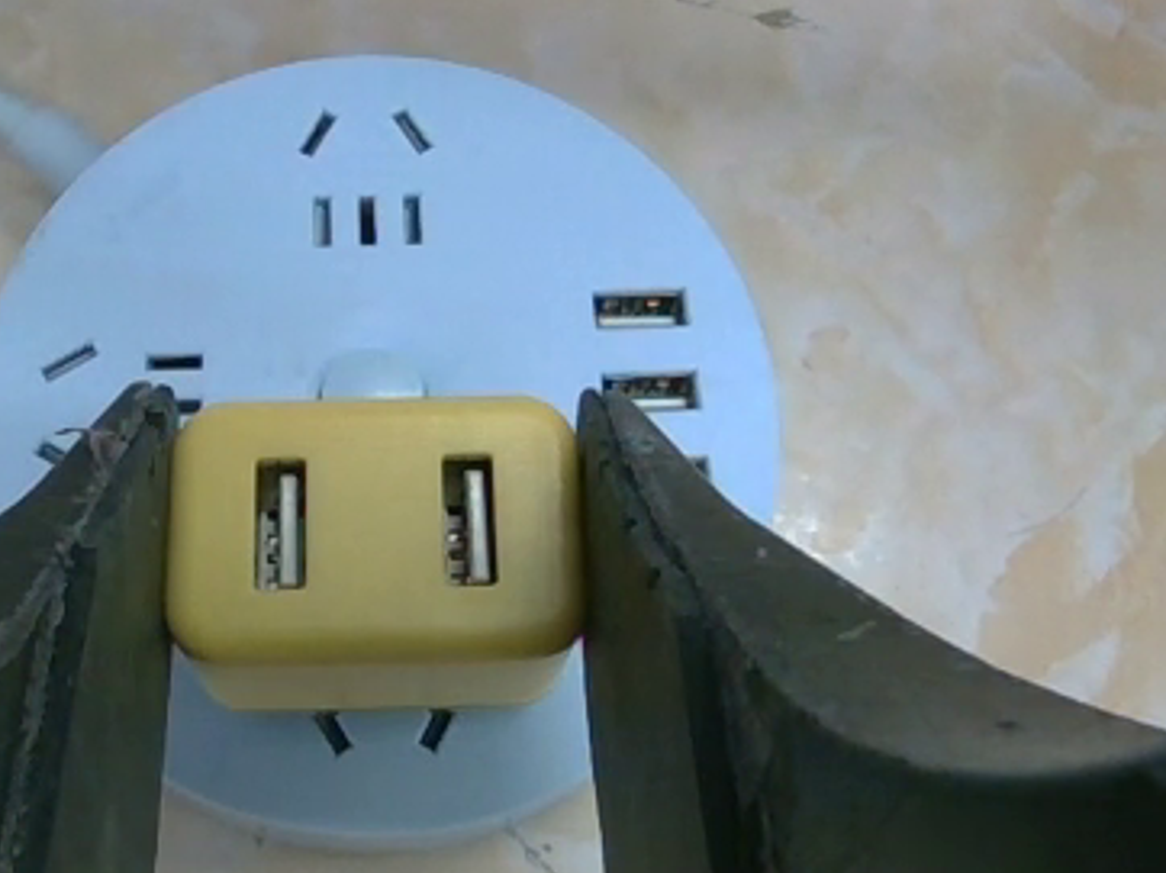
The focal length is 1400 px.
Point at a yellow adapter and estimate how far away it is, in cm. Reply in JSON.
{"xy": [375, 513], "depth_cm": 13.1}
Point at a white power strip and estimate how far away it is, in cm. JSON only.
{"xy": [375, 230], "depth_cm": 19.7}
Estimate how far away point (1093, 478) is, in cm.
21.0
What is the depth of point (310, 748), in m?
0.173
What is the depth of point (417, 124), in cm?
20.4
